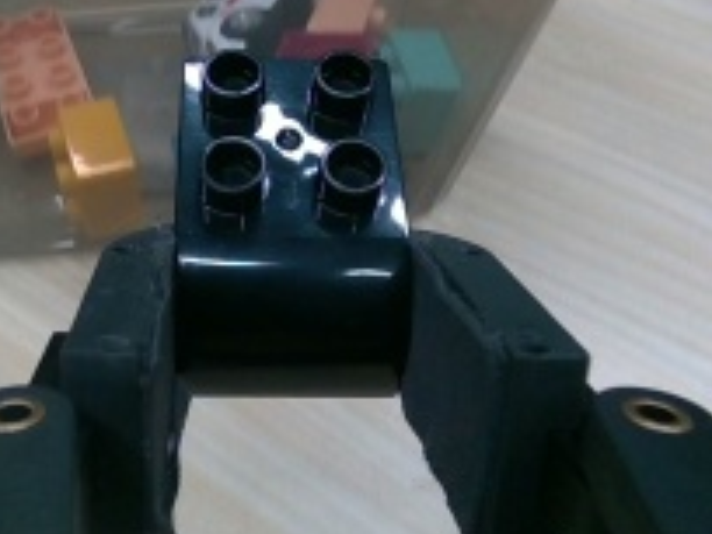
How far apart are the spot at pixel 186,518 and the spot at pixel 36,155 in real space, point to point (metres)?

0.107m

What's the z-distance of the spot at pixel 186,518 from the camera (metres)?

0.203m

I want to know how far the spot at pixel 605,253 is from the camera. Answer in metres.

0.276m

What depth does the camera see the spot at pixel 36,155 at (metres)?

0.196m

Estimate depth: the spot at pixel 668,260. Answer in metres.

0.278m

